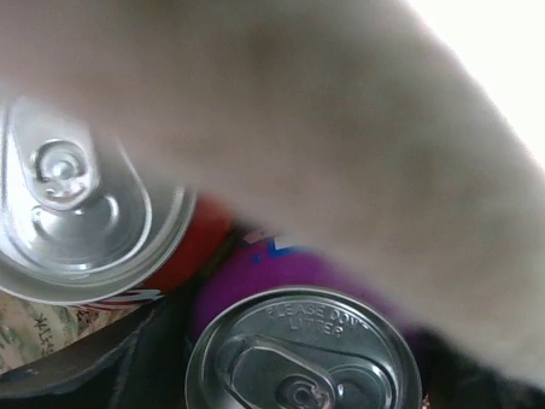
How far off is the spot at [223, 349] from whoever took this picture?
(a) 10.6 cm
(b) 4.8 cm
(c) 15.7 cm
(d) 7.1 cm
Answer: (a) 10.6 cm
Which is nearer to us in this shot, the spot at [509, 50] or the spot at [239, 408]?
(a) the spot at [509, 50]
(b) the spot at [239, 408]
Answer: (b) the spot at [239, 408]
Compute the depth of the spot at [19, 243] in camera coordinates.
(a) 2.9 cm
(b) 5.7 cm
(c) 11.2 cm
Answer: (c) 11.2 cm
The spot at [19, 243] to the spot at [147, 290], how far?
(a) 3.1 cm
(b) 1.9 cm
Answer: (a) 3.1 cm
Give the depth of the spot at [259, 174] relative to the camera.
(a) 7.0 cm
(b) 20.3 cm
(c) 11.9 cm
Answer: (c) 11.9 cm
